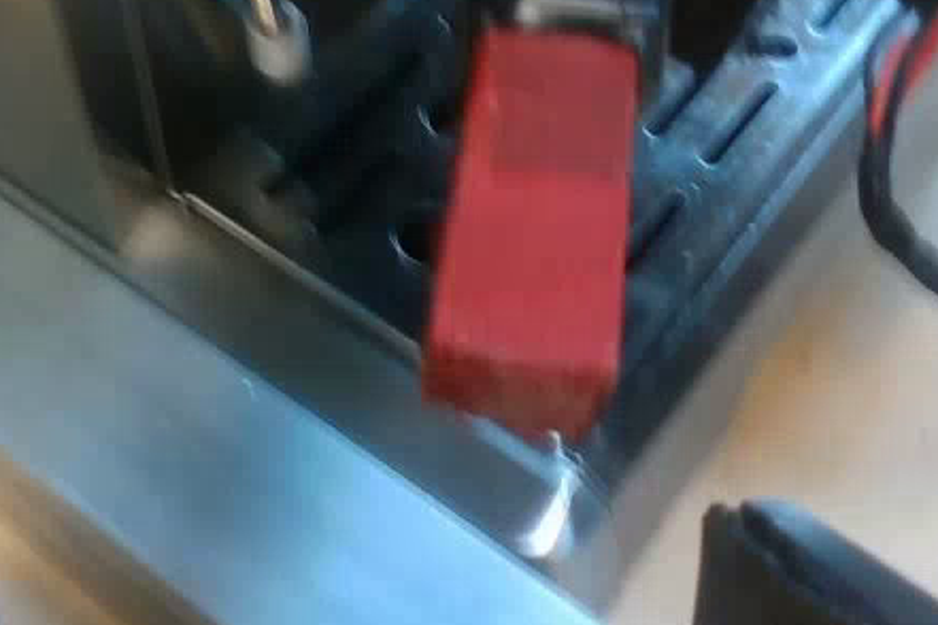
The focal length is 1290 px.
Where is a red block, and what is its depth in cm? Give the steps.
Pixel: (528, 300)
Edges: (447, 222), (625, 242)
Size in pixels = sqrt((625 - 447)**2 + (242 - 222)**2) = 179 px
True size ~ 2.0 cm
Depth = focal length * true size / size in pixels = 1290 * 2.0 / 179 = 14.4 cm
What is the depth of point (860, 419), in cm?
35.0
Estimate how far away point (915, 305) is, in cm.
37.1
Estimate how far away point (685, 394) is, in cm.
29.2
